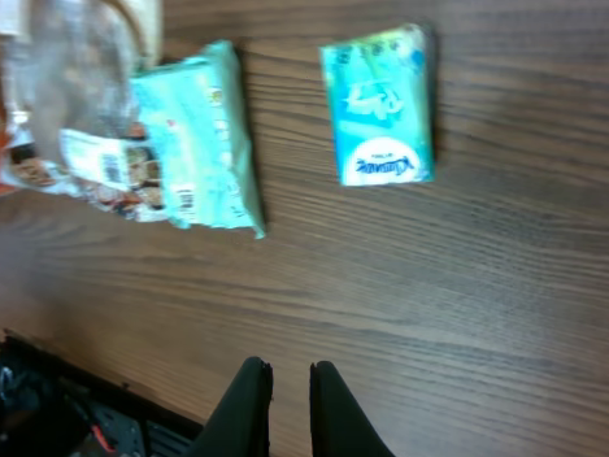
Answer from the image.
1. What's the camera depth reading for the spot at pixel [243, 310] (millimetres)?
340
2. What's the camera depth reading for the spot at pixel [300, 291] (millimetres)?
307
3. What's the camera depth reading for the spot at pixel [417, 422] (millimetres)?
310
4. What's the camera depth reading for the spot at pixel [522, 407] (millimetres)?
268
